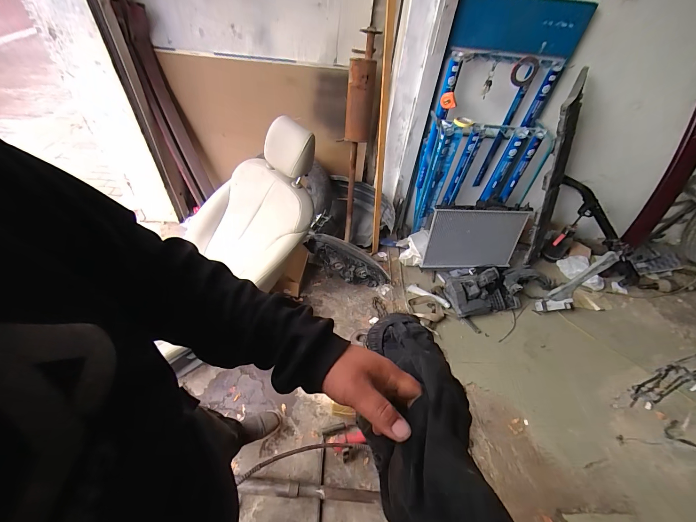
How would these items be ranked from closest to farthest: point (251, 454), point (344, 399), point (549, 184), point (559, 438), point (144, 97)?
point (344, 399) < point (251, 454) < point (559, 438) < point (144, 97) < point (549, 184)

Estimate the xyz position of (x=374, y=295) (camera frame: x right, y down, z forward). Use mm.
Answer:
(158, 206, 1843)

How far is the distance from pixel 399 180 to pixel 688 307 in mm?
2026

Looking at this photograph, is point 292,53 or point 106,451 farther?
point 292,53

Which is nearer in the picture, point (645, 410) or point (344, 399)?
point (344, 399)

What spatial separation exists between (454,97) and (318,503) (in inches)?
72.51

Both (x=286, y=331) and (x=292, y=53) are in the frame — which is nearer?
(x=286, y=331)

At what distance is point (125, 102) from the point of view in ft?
4.866

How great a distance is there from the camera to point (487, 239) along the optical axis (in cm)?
186.2

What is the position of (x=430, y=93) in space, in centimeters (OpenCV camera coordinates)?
(41.1, -83.2, 152.0)

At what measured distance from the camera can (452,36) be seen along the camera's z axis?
1382 mm

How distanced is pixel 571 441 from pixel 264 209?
5.671 ft

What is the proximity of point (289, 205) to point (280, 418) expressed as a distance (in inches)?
36.62

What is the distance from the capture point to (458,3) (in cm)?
130.6

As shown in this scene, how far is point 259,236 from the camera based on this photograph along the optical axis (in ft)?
4.740

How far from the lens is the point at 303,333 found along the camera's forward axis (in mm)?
333

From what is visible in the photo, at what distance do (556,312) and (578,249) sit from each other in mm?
735

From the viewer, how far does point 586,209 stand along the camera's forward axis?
70.69 inches

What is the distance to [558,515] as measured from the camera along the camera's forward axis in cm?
118.2

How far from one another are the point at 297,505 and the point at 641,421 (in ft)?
5.198

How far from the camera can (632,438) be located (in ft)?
4.401

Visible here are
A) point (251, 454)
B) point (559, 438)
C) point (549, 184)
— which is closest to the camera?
point (251, 454)

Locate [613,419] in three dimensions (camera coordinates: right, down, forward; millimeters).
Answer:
(1231, 732, 1413)
